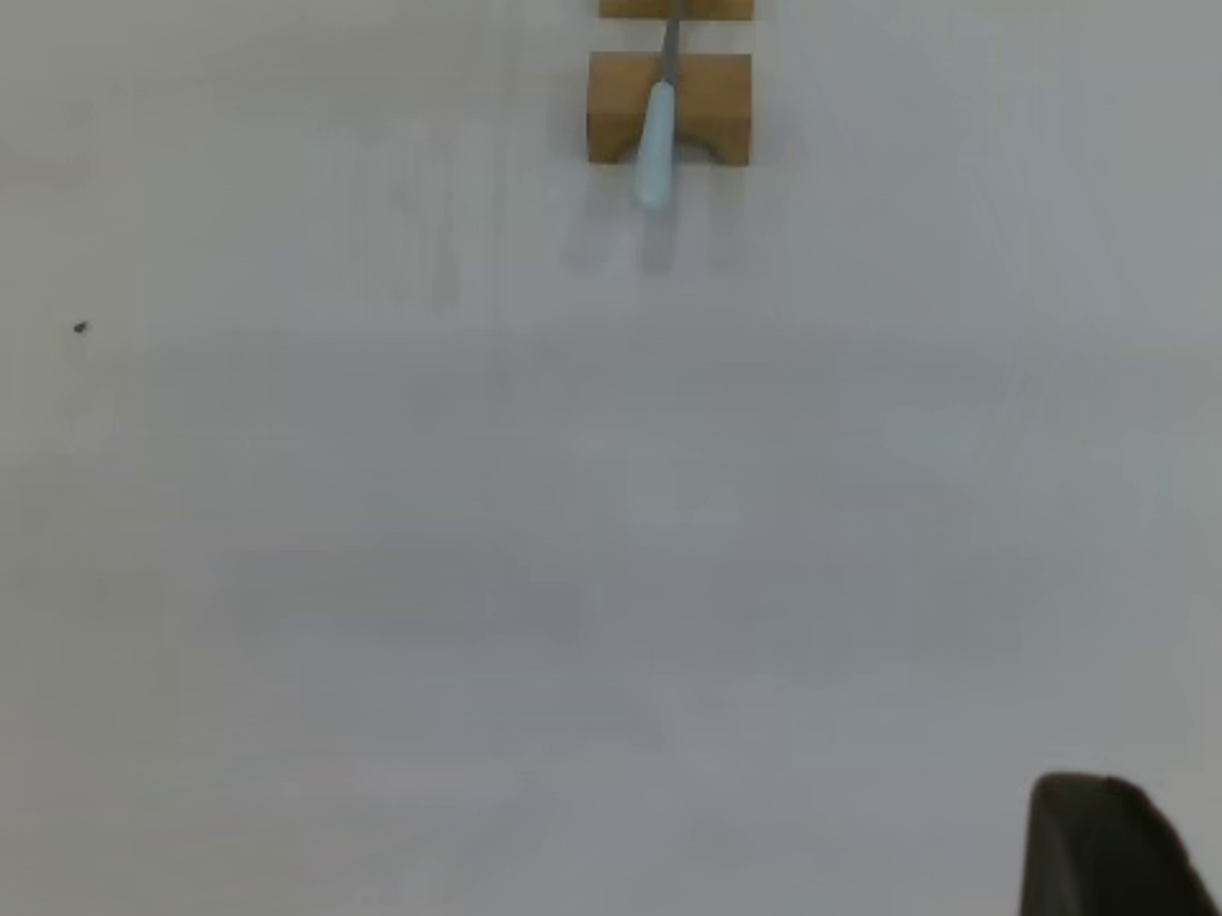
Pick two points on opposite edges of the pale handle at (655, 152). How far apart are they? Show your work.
Real size ~ 4.6 cm
Edges: (651, 210), (660, 84)
Size in the image = sqrt((660 - 651)**2 + (210 - 84)**2) = 126 px
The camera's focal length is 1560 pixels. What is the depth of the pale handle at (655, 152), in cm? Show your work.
Distance = focal length * real size / size in the image = 1560 * 4.6 / 126 = 57.0 cm
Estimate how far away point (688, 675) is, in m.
0.490
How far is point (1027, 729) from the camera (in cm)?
48.0
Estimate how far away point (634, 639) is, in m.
0.497
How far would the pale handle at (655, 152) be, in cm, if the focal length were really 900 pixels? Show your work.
Distance = focal length * real size / size in the image = 900 * 4.6 / 126 = 32.9 cm
